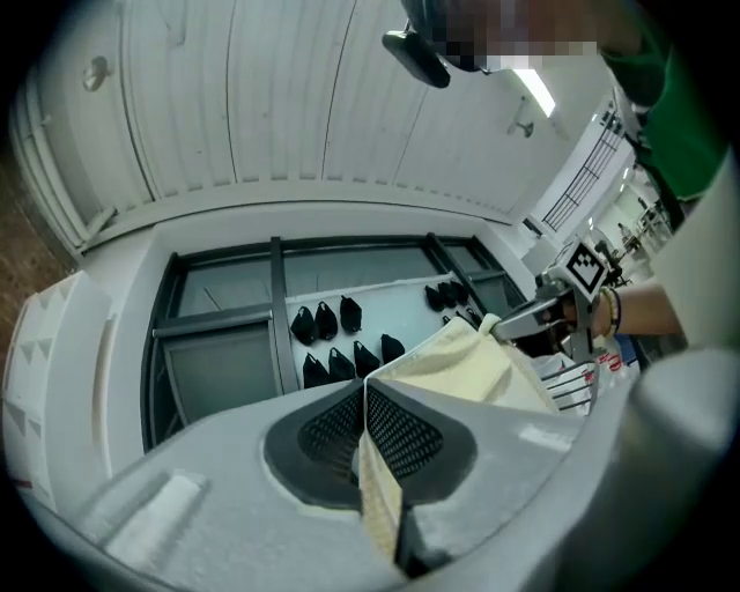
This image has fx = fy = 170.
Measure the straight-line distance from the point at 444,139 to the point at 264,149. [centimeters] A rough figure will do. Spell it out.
One hundred sixty-six centimetres.
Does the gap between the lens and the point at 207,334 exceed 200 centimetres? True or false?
False.
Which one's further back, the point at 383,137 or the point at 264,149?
The point at 383,137.
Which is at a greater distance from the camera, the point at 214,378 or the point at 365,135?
The point at 365,135.
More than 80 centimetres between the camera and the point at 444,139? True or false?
True.
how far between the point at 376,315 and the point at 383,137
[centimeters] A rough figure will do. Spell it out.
One hundred fifty-two centimetres.
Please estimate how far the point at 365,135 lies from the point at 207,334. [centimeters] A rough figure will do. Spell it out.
One hundred ninety-one centimetres.
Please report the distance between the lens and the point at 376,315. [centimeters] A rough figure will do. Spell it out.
One hundred twenty-eight centimetres.
